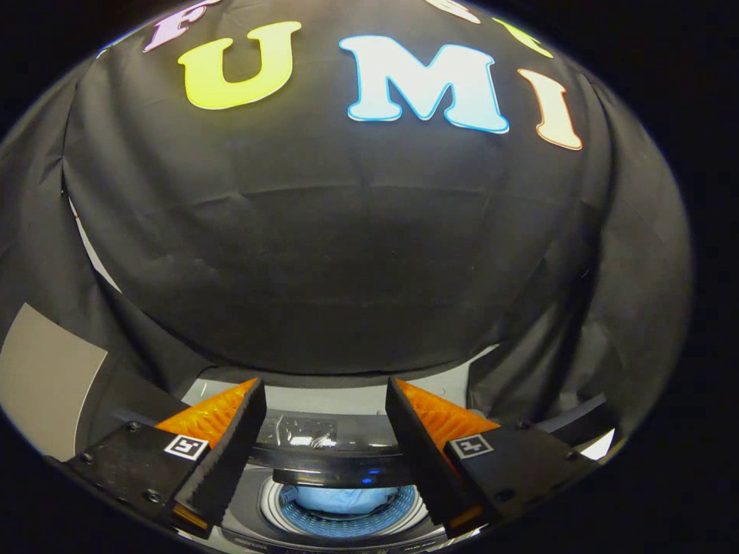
i need the depth for the black cloth wall @ (324, 254)
In inches, please. Round it. Leave out the unit.
Answer:
25
Camera-wise, the spot at (212, 425) or the spot at (524, 247), which is closer?
Answer:
spot at (212, 425)
Would you say the spot at (345, 278) sits under 50 inches away from the camera? Answer yes or no.
Answer:
yes
How far does the camera sit from the spot at (252, 365), in inches? Round it. Leave out the unit.
Answer:
36
What's the z-distance of the spot at (329, 153) from the camera, in inches? Round it. Leave out the unit.
Answer:
19
Which is closest to the camera between the spot at (382, 210) and the spot at (362, 160)?
Answer:
spot at (362, 160)
In three-dimensional space, how far apart are the spot at (382, 210) and the spot at (524, 247), in inches? Round it. Leave out the unit.
Answer:
17
Estimate how far the spot at (345, 278) lies from the black cloth wall @ (324, 254) in the physical scene. In inches, please. Round it. Leave out the unit.
Answer:
4
